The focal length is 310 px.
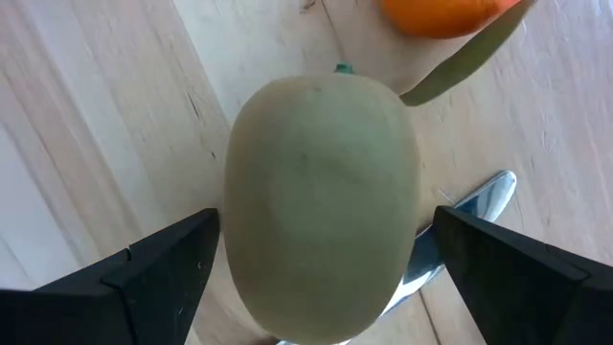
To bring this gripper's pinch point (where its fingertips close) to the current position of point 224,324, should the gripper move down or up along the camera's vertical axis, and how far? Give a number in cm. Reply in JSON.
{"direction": "down", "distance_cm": 3.9}

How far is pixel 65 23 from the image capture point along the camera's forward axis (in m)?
0.099

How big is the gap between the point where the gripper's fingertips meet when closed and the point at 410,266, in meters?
0.031

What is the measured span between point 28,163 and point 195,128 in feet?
0.192

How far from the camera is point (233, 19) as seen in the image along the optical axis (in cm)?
9.9

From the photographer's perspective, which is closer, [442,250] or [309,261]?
[309,261]

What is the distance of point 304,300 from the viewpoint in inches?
2.80

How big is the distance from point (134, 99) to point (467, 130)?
4.42 inches

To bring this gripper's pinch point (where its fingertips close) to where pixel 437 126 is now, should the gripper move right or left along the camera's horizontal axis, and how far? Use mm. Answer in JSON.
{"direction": "right", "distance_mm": 34}

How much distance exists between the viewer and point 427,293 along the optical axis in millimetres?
115

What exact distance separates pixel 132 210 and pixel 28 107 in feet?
0.155

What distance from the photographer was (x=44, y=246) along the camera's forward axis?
0.109 meters

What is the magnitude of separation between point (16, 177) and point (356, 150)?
4.58 inches

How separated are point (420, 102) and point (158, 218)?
96 millimetres

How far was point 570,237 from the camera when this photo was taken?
0.112 metres

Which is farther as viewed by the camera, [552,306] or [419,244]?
[419,244]

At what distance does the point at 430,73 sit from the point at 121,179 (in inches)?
4.29

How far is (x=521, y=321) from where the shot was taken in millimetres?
71

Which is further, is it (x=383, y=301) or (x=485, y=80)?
(x=485, y=80)

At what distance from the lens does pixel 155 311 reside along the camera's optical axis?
6.9 centimetres

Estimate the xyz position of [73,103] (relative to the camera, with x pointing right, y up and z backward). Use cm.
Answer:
(-7.7, 2.2, -10.2)

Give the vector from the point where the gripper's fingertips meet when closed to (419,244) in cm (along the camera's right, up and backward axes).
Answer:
(3.0, -0.8, -0.1)

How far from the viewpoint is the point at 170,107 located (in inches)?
4.06

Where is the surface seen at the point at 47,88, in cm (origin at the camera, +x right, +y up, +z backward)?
(-8.4, 2.7, -10.1)

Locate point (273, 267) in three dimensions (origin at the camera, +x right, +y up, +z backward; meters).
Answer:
(-0.007, -0.022, -0.070)
